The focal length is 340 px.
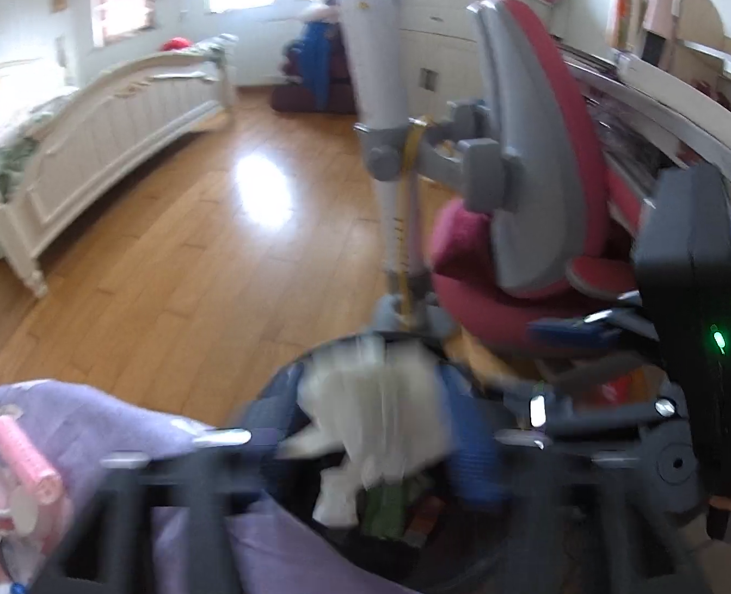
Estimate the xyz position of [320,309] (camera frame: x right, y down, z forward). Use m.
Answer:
(-0.126, 0.035, 0.947)

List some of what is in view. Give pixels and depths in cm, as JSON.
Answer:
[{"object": "bin", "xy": [403, 556], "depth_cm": 36.7}]

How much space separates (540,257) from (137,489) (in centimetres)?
41.0

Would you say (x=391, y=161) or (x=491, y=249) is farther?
(x=491, y=249)

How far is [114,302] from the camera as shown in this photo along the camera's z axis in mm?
911

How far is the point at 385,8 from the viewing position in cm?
31.4

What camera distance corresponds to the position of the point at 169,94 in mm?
1414

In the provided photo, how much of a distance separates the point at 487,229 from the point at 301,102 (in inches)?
85.51

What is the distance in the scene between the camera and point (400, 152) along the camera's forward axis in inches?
16.99

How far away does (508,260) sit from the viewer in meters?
0.427

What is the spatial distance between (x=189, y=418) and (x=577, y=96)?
903mm

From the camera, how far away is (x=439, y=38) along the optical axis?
1501 mm

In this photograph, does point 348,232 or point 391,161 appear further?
point 348,232

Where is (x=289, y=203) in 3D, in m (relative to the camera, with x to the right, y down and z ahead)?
(-0.314, -0.387, 1.330)

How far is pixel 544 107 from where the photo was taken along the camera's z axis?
246 millimetres

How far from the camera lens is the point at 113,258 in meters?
1.062

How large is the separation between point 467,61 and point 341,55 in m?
0.889

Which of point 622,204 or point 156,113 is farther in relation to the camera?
point 156,113
